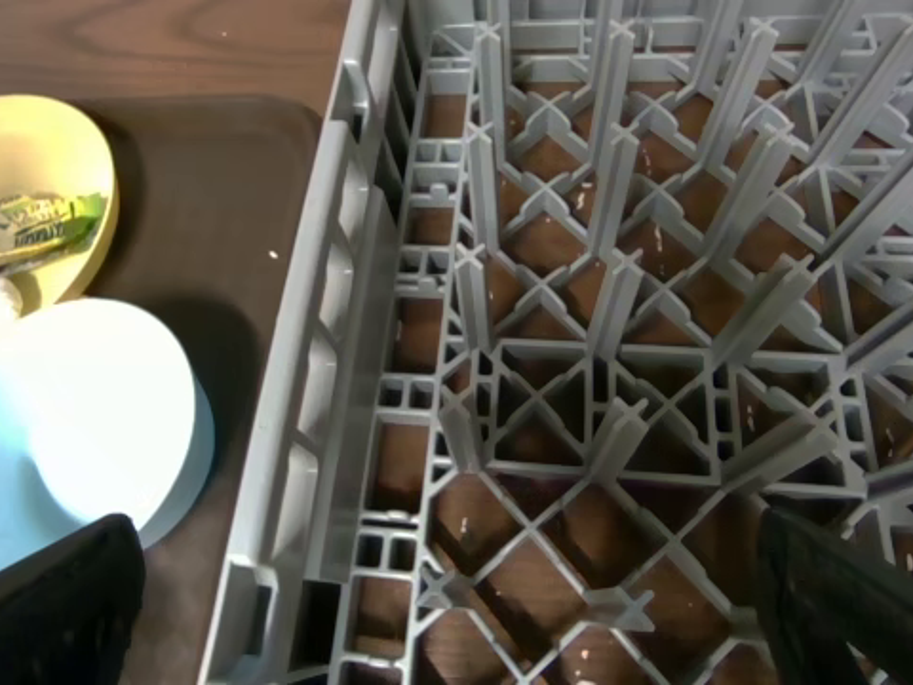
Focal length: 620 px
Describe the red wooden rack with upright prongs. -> The pronged rack is grey plastic, not red wood.
Which is closest to the gripper fingers — the point located at [40, 141] or the dark brown tray located at [242, 210]? -> dark brown tray
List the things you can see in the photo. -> A grey plastic rack, a dark brown tray, a light blue round container, a yellow round container with a colourful wrapper in it, and a wooden surface.
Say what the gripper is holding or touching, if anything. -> Nothing that can be seen.
